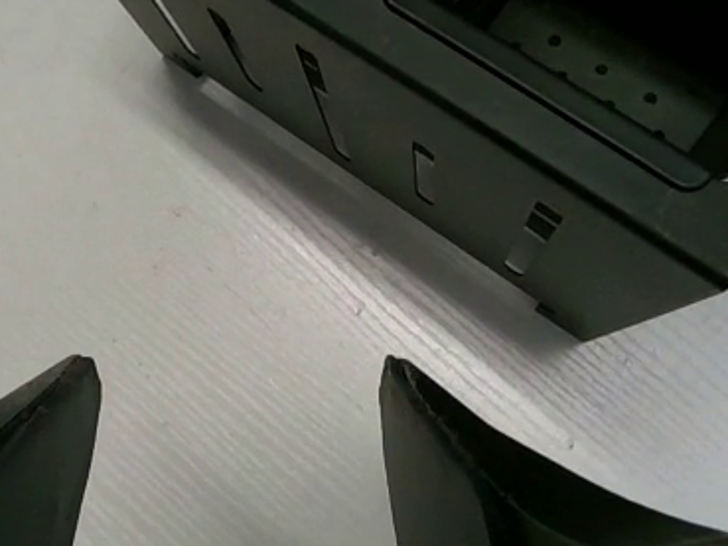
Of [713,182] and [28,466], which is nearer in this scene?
[28,466]

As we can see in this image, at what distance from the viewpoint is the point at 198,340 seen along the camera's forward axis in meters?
0.273

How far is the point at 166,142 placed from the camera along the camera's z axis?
0.286m

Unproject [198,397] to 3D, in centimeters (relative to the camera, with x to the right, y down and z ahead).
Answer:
(-5.9, 4.4, 26.9)

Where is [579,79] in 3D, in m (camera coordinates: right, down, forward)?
(0.067, -0.061, 0.254)

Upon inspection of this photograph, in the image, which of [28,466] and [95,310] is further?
[95,310]

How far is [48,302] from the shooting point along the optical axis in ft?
0.919

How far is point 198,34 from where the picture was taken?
8.66 inches

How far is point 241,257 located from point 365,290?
1.83 inches

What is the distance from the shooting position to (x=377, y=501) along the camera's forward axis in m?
0.259

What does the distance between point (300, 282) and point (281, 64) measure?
0.324 feet

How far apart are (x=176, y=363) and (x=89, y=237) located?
0.196 ft

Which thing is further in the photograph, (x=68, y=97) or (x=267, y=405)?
(x=68, y=97)

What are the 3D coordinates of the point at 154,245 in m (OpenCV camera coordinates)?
(-0.078, -0.010, 0.280)

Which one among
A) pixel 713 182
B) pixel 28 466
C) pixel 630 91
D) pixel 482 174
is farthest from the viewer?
pixel 630 91

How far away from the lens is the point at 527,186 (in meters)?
0.154

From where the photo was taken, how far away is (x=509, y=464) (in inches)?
3.81

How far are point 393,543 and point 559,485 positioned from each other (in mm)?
179

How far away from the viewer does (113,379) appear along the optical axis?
0.273m

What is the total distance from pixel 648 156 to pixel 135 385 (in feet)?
0.644

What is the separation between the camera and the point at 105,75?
0.961 feet

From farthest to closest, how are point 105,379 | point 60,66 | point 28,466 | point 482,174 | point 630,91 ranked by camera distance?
point 60,66 > point 105,379 > point 630,91 > point 482,174 > point 28,466

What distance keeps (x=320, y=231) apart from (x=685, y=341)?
0.408 ft
